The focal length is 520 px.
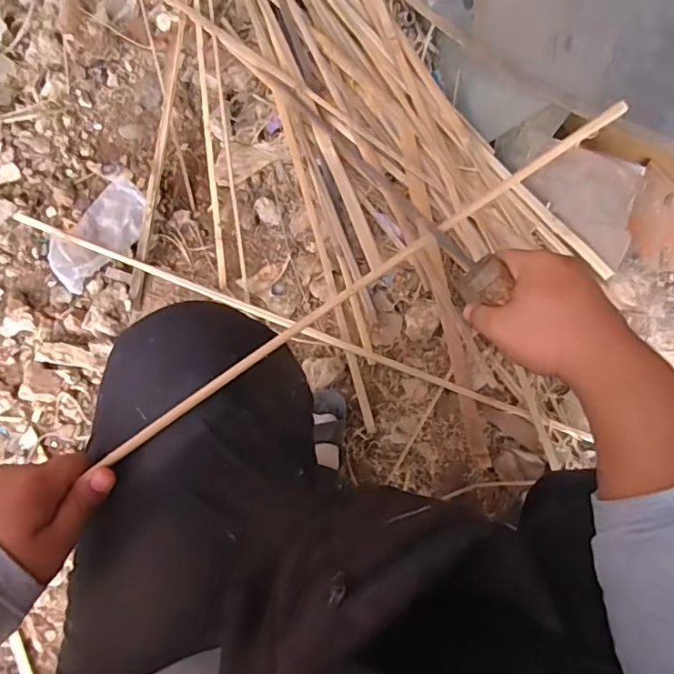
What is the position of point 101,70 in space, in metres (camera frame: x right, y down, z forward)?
(-0.467, -0.528, 1.036)

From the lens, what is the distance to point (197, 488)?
0.388 m

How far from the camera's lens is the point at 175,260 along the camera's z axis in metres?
0.892

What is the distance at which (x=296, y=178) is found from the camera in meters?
0.907

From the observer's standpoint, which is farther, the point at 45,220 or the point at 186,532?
the point at 45,220

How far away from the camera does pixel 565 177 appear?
0.786 m

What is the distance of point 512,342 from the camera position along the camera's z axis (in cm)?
37.7

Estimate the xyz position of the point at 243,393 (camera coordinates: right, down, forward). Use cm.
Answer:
(-7.3, 4.4, 40.9)

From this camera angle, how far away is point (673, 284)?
785 millimetres

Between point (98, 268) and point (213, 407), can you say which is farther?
point (98, 268)

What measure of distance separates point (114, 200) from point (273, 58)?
0.377 meters

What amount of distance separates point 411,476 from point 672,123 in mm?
565

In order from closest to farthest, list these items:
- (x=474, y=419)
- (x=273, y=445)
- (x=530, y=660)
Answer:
(x=530, y=660) → (x=273, y=445) → (x=474, y=419)

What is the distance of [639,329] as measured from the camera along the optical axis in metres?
0.788

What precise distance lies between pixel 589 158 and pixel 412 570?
2.242 ft

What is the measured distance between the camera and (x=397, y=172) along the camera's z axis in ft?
2.815

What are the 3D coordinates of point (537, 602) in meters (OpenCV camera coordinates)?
(0.128, 0.170, 0.335)

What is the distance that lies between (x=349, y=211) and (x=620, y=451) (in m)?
0.634

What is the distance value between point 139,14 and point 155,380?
946mm

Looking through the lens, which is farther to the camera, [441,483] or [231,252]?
[231,252]

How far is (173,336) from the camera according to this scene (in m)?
0.438

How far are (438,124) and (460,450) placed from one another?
0.517m

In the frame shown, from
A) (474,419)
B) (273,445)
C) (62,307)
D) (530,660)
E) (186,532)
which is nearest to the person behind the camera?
(530,660)
